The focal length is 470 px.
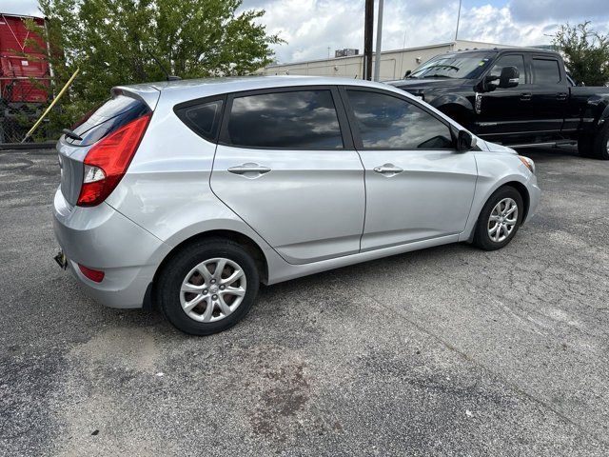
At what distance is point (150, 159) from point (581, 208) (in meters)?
5.88

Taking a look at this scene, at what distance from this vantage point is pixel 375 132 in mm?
3545

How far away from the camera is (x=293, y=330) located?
10.2 feet

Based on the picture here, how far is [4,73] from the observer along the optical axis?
11297mm

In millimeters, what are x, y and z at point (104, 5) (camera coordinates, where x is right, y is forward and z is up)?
(-3917, 9133, 4364)

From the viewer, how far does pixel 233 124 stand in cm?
294

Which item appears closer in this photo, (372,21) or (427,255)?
(427,255)

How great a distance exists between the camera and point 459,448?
7.02ft

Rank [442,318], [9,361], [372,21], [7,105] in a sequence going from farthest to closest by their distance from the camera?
[372,21] → [7,105] → [442,318] → [9,361]

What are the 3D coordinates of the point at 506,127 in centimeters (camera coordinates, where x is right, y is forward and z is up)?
(341, 789, 171)

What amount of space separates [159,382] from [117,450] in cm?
50

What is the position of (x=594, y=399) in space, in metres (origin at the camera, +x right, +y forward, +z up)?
(1.53, 2.47, -0.90)

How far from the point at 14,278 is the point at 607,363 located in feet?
14.2

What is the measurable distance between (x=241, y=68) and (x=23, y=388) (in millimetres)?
9042

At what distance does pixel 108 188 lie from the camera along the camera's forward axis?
8.48ft

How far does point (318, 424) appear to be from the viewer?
2281 millimetres

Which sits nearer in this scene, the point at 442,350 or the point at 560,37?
the point at 442,350

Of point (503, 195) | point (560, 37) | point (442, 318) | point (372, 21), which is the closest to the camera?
point (442, 318)

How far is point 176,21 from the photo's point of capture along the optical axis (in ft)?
30.2

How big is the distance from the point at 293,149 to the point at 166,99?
2.81 feet

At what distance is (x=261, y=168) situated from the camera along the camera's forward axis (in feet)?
9.65

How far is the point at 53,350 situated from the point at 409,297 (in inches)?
97.0

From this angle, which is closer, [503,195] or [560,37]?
[503,195]
